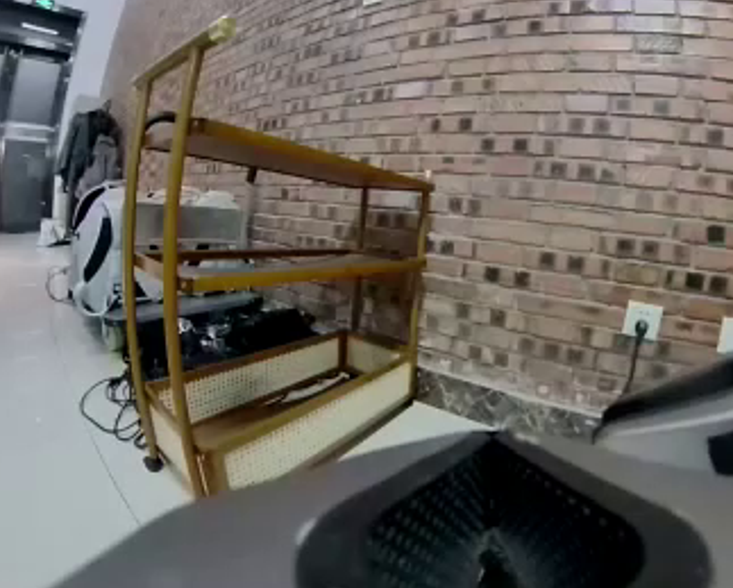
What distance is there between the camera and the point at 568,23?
652 millimetres

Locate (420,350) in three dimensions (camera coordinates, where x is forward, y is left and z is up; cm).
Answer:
(108.6, -16.7, -18.2)

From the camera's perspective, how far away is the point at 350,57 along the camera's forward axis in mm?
1153

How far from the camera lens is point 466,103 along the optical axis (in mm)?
879

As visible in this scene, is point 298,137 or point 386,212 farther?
point 298,137

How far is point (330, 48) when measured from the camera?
122.0 cm

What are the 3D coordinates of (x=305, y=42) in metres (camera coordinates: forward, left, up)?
(1.316, 0.327, 1.059)

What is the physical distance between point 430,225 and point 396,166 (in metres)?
0.233

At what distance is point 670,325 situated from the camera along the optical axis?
60.4 centimetres

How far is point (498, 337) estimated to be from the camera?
910 millimetres

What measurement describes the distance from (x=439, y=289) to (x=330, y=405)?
463 mm

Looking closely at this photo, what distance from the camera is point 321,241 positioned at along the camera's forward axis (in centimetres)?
132.0

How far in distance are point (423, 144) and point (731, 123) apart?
858mm

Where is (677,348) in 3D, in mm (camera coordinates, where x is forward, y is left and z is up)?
(598, -724, -152)

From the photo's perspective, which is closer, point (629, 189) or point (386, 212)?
point (629, 189)

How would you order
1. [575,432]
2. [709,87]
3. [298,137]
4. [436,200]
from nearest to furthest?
[709,87] → [575,432] → [436,200] → [298,137]

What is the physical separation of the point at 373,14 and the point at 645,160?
3.569 ft

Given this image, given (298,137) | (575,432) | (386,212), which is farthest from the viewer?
(298,137)

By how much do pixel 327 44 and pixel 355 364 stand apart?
123.5cm

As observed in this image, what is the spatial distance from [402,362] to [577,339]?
48.5 centimetres

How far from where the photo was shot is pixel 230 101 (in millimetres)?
1710

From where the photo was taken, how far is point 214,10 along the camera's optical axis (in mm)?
1900
